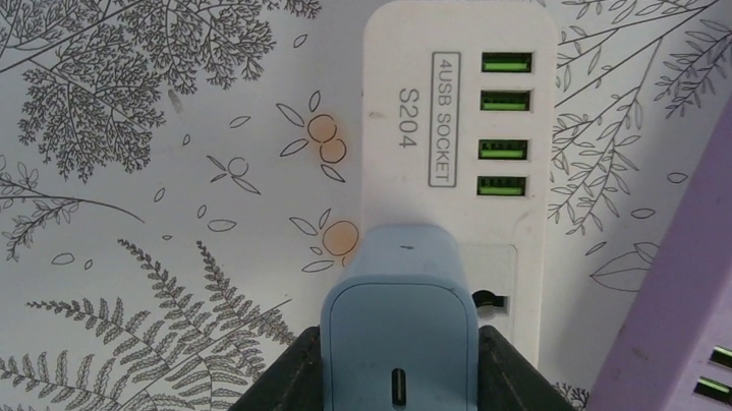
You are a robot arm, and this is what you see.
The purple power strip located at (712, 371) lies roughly four inches from the fingertips.
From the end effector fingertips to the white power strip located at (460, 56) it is three inches.
